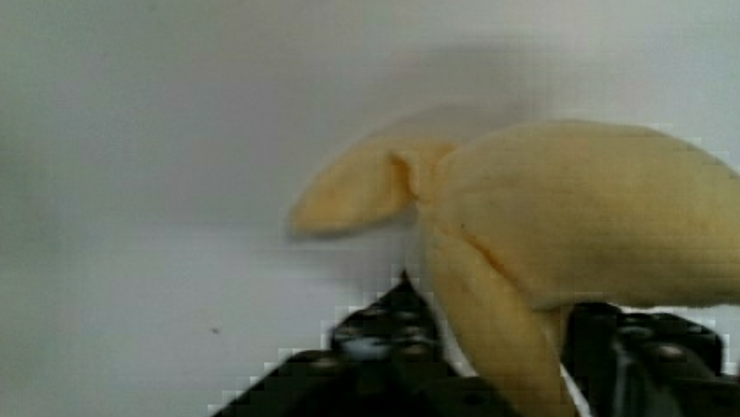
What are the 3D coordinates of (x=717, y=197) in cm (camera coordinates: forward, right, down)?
(12.9, 8.3, -0.3)

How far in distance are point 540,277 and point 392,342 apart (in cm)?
5.2

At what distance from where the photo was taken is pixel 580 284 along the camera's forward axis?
5.63 inches

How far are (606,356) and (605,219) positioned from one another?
35 millimetres

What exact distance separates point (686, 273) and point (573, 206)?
0.099ft

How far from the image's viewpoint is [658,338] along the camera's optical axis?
122mm

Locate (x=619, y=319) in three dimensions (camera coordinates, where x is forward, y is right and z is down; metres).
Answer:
(0.135, 0.062, 0.028)

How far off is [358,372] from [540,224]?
0.07 meters

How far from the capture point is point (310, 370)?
103 millimetres

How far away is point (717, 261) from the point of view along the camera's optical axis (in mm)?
126

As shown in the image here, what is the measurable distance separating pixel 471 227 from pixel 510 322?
28 mm

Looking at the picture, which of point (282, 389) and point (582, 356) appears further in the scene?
point (582, 356)

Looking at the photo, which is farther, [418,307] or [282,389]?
[418,307]

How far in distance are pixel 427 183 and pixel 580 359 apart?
0.214 feet

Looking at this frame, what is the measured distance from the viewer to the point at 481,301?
144 millimetres

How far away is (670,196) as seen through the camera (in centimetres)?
13.1

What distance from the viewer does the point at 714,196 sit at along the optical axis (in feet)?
0.42

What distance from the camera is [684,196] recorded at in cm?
13.1

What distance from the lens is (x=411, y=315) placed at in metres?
0.13

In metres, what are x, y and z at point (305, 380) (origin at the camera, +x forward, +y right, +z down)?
(0.099, -0.012, 0.031)

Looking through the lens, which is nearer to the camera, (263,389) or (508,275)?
(263,389)
